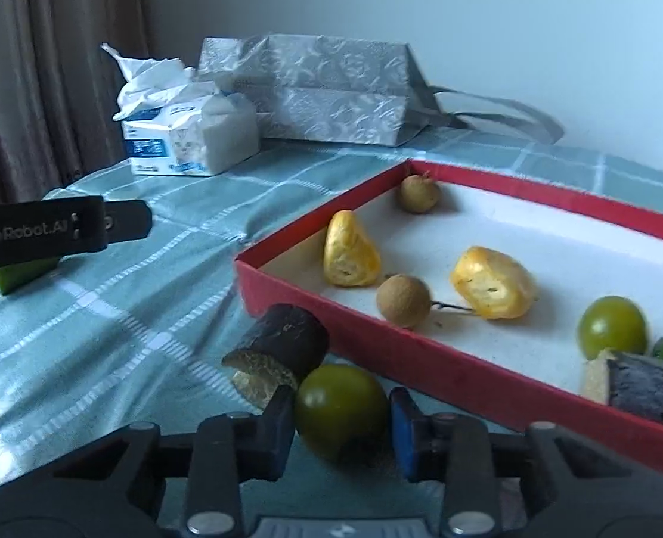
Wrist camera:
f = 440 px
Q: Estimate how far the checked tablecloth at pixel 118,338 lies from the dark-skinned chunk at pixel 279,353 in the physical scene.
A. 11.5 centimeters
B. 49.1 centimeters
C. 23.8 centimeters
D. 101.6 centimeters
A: A
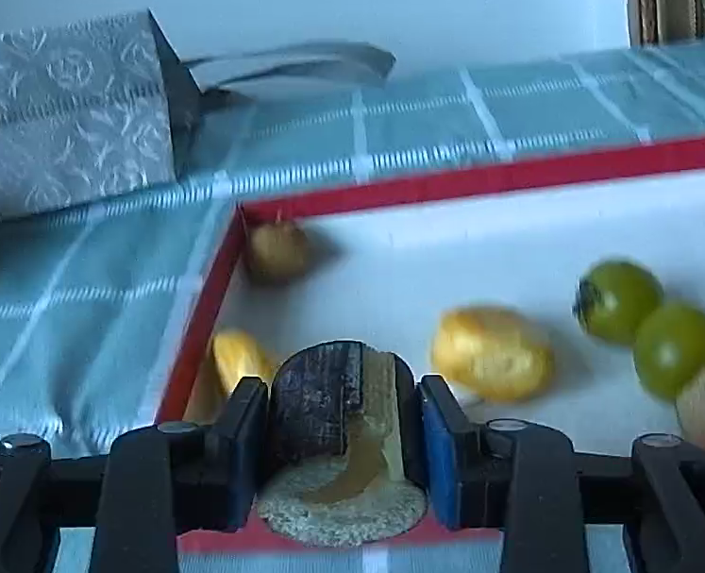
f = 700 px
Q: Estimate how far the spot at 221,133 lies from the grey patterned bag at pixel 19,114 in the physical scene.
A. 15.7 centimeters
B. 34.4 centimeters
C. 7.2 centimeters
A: A
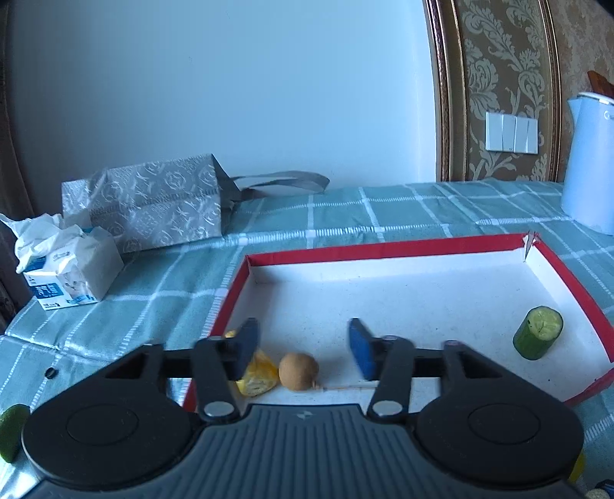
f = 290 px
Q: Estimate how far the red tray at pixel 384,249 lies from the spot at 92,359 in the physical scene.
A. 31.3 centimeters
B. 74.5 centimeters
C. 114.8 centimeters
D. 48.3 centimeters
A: A
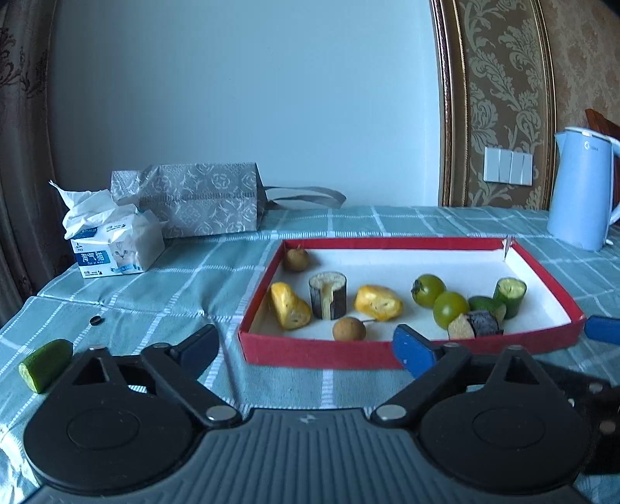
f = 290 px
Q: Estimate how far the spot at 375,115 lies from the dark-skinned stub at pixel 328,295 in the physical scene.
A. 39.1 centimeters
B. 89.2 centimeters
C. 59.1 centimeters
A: C
